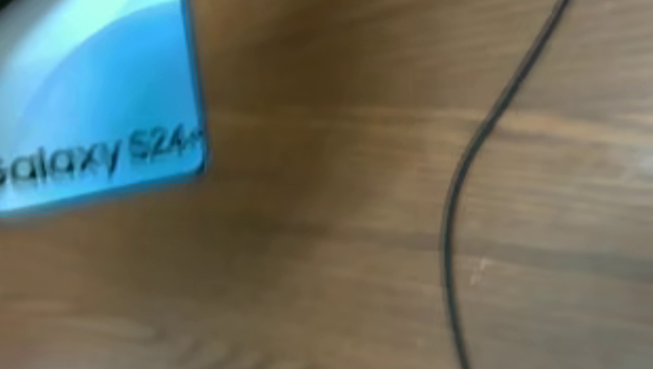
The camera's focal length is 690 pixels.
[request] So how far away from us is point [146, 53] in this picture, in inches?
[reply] 8.5 in
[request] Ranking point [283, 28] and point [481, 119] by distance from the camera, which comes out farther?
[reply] point [283, 28]
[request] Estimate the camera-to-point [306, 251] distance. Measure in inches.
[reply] 17.4 in
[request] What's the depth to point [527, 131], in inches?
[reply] 14.5 in
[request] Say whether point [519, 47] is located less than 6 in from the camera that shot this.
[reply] no
